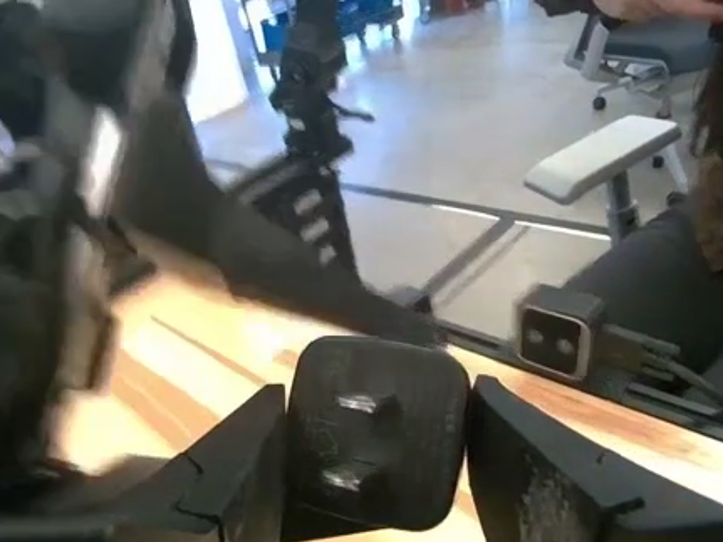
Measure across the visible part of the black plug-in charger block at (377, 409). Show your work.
Real size ≈ 3.3 cm
Edge pixels: (371, 529), (381, 339)
Size in pixels = √((381 − 371)² + (529 − 339)²) = 190 px
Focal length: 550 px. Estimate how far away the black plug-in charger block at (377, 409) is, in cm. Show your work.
Depth = focal length × real size ÷ size in pixels = 550 × 3.3 ÷ 190 = 9.6 cm
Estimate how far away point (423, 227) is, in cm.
225.7
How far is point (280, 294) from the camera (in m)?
0.113
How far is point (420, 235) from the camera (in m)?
2.213
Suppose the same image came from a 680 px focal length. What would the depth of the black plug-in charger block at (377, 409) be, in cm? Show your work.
Depth = focal length × real size ÷ size in pixels = 680 × 3.3 ÷ 190 = 11.8 cm
